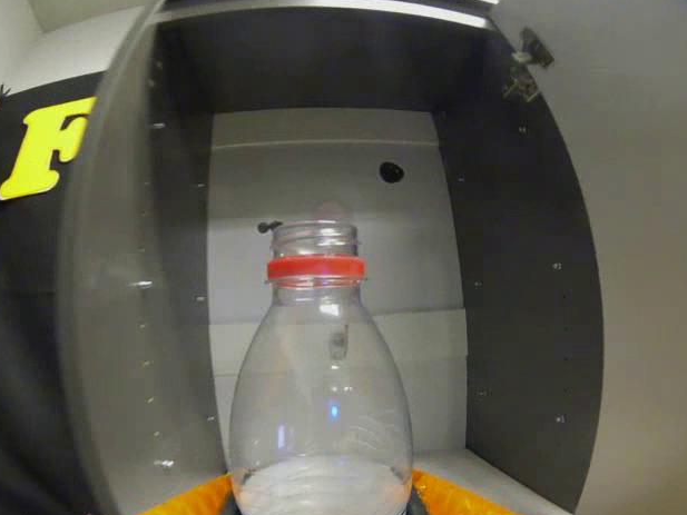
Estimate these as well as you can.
depth of the cabinet near (134, 264) - 24 centimeters.
spatial distance pixel (508, 177) to the cabinet near (134, 264) - 38 centimeters.
pixel (612, 315) or pixel (26, 294) in front - Pixel (612, 315).
pixel (422, 352) range from camera - 47 centimeters.
pixel (324, 265) depth estimate - 10 centimeters.
Euclidean pixel (26, 294)–pixel (584, 333) - 89 centimeters.
camera range to pixel (508, 177) - 36 centimeters.
real distance pixel (126, 104) to pixel (422, 352) - 47 centimeters.
